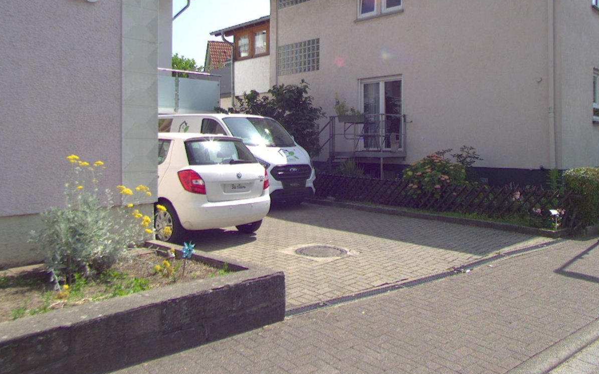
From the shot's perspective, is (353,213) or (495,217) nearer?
(495,217)

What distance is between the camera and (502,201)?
28.1 feet

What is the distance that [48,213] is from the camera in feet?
14.0

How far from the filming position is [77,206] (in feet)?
14.8

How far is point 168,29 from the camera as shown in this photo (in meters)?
15.8

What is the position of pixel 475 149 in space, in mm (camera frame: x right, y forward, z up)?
(4232, 11895, 876)

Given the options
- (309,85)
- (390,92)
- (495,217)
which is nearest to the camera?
(495,217)

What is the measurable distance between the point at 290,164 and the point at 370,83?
18.9 feet

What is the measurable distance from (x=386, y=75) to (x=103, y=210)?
10580mm

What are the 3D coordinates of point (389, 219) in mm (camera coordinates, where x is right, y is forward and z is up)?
(1608, 8990, -548)

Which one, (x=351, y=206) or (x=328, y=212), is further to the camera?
(x=351, y=206)

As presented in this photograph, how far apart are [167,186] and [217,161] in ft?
2.52

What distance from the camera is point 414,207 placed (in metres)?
9.89

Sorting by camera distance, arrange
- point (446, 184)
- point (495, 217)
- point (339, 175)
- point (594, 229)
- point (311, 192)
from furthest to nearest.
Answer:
1. point (339, 175)
2. point (311, 192)
3. point (446, 184)
4. point (495, 217)
5. point (594, 229)

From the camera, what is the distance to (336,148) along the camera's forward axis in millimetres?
15072

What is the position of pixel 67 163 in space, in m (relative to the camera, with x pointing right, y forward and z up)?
(-2.17, 4.68, 0.21)

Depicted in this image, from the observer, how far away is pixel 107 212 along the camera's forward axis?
4863 millimetres

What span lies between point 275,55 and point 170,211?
37.0 feet

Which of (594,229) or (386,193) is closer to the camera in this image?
(594,229)

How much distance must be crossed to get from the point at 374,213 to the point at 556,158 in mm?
4219

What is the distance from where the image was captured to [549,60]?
10501 mm

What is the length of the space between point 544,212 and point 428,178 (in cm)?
216

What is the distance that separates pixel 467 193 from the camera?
11.1 meters
